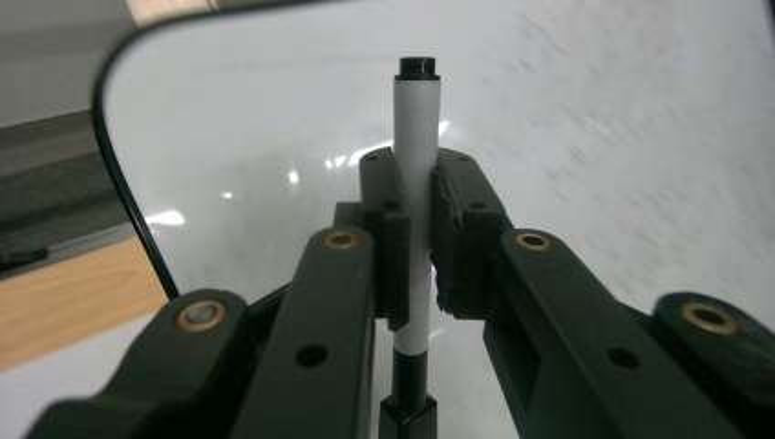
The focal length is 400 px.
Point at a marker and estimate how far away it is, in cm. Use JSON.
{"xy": [417, 85], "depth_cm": 9.6}
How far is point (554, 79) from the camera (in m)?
0.19
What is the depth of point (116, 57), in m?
0.11
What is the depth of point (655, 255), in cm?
21.0
